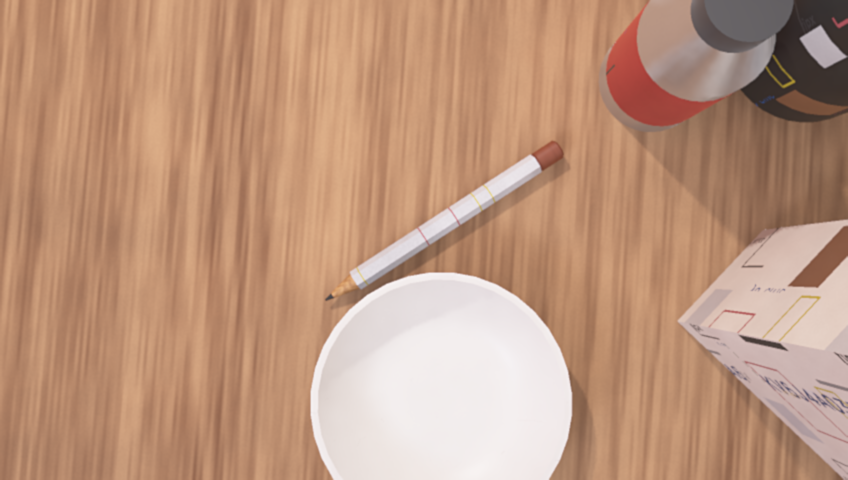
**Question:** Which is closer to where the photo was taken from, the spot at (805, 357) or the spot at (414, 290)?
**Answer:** the spot at (805, 357)

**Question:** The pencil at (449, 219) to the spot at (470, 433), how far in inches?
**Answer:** approximately 4.0 inches

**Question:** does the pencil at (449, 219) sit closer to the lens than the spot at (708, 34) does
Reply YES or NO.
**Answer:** NO

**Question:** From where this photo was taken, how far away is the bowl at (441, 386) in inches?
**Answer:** approximately 13.8 inches

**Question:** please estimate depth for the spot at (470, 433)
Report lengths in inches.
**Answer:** approximately 13.8 inches

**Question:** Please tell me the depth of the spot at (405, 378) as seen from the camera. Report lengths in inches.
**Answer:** approximately 13.9 inches

